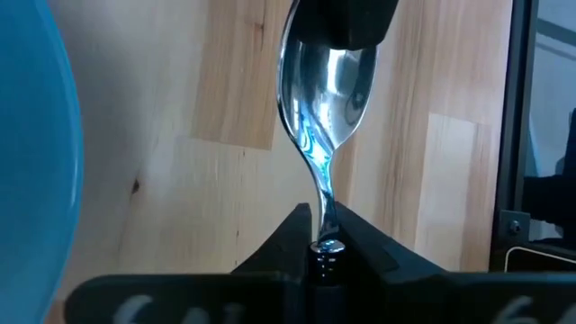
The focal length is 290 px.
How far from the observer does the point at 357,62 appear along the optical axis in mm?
84

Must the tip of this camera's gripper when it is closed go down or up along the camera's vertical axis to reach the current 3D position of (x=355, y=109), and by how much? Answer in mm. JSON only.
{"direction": "up", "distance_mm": 36}

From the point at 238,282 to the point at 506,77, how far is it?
21.0 centimetres

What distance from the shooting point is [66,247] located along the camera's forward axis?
0.301ft

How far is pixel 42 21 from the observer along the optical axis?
93 mm

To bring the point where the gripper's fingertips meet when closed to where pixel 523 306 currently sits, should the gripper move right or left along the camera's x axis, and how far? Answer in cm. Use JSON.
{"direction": "right", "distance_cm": 1.9}

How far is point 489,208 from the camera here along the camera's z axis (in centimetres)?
17.2

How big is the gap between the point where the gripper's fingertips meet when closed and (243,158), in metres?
0.048

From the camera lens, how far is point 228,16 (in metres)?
0.138

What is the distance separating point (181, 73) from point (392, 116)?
0.109m

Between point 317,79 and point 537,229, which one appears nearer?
point 317,79

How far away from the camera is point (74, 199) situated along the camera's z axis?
93 millimetres

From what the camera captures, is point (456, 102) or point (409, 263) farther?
point (456, 102)

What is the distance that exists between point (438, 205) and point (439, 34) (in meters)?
0.098

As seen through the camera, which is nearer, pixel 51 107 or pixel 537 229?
pixel 51 107

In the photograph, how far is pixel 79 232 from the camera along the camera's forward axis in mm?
121

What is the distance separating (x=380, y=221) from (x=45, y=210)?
0.145 m

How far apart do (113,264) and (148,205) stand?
0.028 m

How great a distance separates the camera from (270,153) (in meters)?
0.141

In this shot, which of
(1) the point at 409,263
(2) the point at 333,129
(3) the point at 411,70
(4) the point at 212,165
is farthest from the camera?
(3) the point at 411,70

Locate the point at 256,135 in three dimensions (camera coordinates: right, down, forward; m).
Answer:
(-0.016, -0.014, 0.140)

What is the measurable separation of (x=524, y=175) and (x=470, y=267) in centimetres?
6.7

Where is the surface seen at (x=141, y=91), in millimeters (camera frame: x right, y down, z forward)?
(-66, -33, 128)

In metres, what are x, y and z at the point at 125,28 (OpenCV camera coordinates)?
(-0.073, -0.060, 0.127)

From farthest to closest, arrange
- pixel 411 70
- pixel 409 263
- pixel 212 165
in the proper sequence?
pixel 411 70
pixel 212 165
pixel 409 263

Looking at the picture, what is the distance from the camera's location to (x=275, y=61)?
0.143 metres

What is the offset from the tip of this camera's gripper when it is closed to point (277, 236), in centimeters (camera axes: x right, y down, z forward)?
(-1.4, 0.0, -3.2)
